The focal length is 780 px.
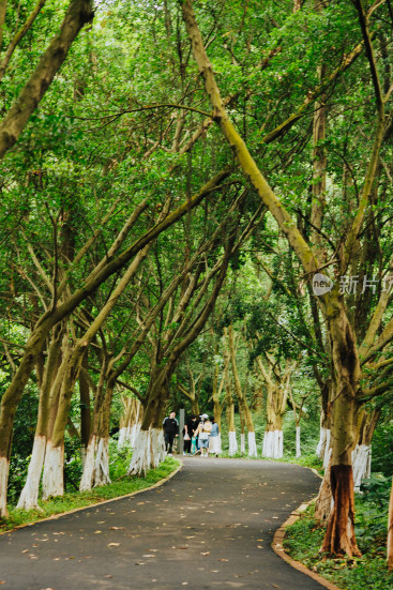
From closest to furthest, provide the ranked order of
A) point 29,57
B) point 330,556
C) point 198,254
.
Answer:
point 330,556
point 29,57
point 198,254

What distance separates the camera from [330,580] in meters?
9.08

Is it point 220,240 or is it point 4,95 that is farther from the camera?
point 220,240

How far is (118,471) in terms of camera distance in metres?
26.5

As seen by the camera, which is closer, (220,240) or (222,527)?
(222,527)

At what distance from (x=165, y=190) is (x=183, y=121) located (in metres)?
1.90

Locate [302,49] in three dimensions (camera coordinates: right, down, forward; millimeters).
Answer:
(1739, -4023, 12750)

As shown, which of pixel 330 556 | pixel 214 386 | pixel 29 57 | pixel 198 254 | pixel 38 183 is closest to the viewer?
pixel 330 556

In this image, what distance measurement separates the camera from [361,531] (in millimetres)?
11767

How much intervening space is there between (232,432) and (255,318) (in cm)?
2042

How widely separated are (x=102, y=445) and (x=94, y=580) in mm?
12851

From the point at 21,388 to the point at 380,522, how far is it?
21.2 feet

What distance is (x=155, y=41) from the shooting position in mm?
15863

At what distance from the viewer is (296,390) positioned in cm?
3983

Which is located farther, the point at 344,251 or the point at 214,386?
the point at 214,386

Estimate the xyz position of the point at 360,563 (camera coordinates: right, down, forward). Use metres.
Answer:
(2.04, 3.35, 9.78)

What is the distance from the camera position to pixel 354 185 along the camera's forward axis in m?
12.5

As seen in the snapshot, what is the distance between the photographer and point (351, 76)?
14229mm

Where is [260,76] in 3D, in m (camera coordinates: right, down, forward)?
(1.14, -3.87, 13.78)

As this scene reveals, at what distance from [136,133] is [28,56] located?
4164 mm

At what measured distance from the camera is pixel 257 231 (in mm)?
17920

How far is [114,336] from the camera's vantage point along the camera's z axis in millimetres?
24033

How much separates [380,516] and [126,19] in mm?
10700
